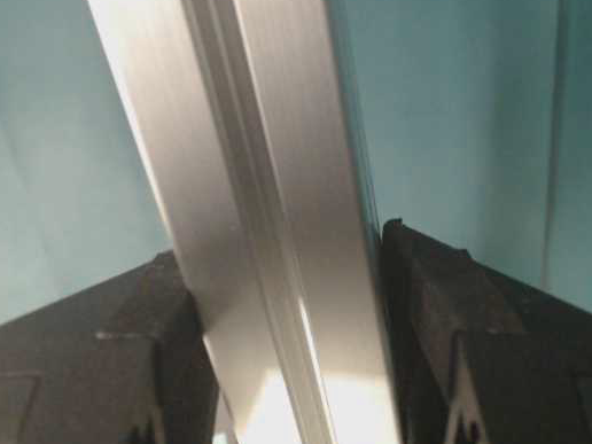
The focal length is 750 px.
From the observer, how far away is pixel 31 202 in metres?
0.47

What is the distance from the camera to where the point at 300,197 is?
0.11 metres

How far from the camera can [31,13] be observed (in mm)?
413

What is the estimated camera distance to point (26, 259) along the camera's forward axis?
19.35 inches

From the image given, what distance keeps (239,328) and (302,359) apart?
0.042ft

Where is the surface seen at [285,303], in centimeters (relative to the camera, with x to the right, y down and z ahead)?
(-0.2, 1.3, 11.8)

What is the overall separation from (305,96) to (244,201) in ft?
0.06

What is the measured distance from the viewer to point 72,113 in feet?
1.43

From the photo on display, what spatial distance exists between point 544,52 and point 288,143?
322 millimetres

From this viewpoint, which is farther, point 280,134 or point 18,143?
point 18,143

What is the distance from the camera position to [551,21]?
1.249 ft

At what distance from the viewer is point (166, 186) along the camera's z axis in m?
0.11

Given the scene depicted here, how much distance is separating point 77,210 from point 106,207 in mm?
19

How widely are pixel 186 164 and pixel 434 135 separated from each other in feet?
1.07

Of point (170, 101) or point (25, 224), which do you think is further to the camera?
point (25, 224)

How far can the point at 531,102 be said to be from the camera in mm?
404

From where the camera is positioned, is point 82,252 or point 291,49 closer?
point 291,49

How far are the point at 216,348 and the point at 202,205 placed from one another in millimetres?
25

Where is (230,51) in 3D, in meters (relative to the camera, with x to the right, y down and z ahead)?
(-0.009, -0.023, 0.100)

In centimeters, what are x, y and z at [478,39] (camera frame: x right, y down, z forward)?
(9.5, -9.4, 38.9)

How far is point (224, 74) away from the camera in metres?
0.10
